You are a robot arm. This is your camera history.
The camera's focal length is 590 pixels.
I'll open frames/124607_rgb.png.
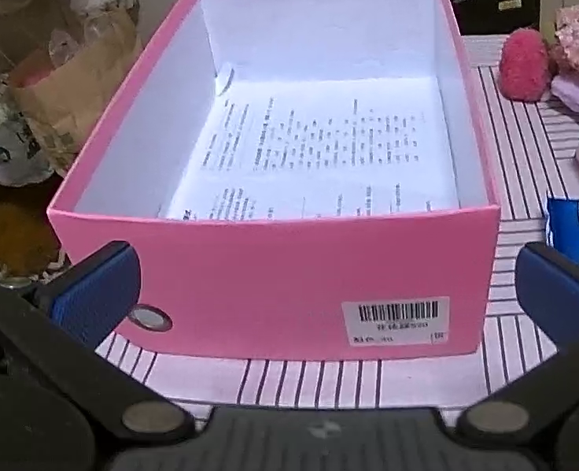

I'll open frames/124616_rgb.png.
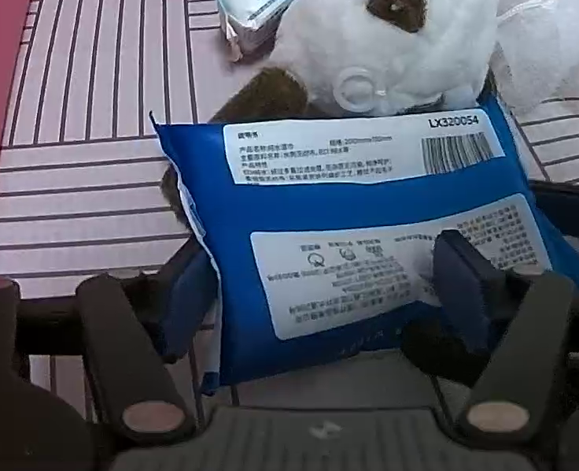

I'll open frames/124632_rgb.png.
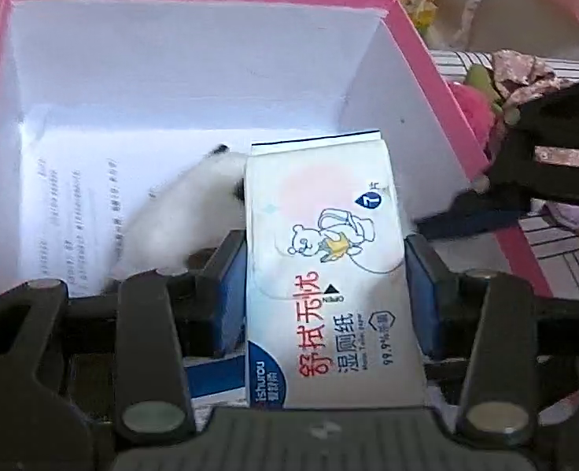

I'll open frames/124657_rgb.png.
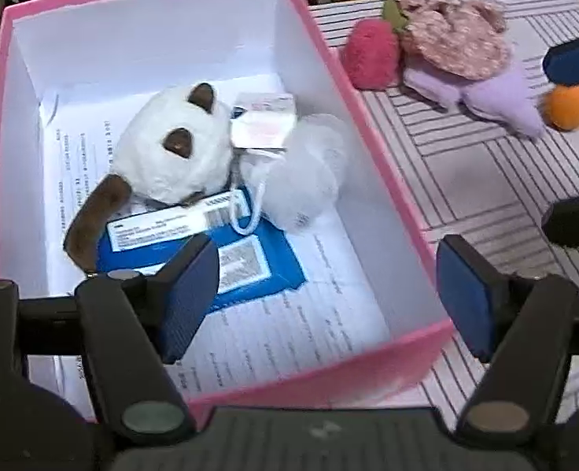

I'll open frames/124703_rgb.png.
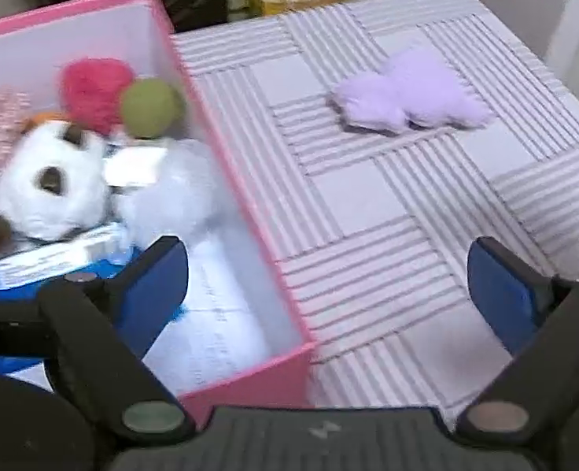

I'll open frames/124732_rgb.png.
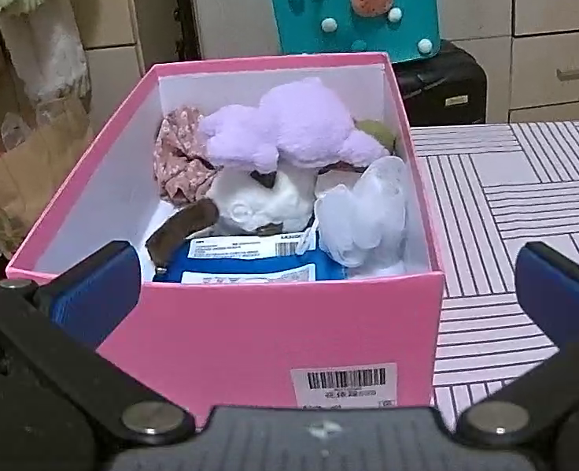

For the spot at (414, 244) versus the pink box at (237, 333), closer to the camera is the pink box at (237, 333).
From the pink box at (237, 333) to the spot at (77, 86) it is 120.2 cm.
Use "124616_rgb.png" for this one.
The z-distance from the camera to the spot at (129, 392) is 7.2 cm.
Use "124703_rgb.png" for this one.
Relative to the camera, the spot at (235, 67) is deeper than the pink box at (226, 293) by 12.8 cm.
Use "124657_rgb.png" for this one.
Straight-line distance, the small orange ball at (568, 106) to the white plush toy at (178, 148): 30.5 cm.
